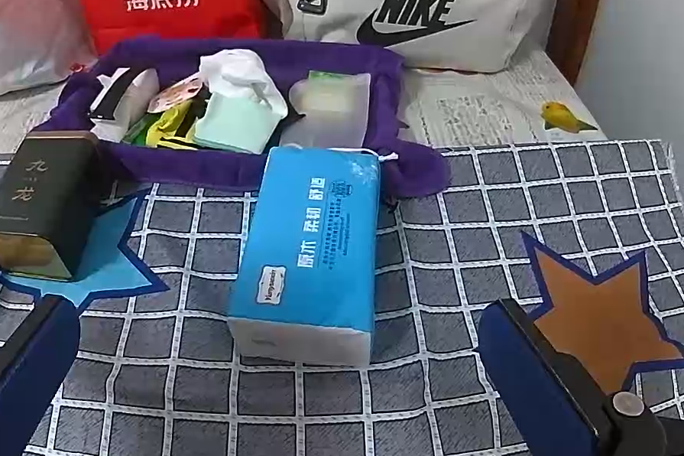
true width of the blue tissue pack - 8.5 cm
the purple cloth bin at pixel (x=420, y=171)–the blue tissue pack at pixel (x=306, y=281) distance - 17.3 cm
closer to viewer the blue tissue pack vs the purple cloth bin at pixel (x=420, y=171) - the blue tissue pack
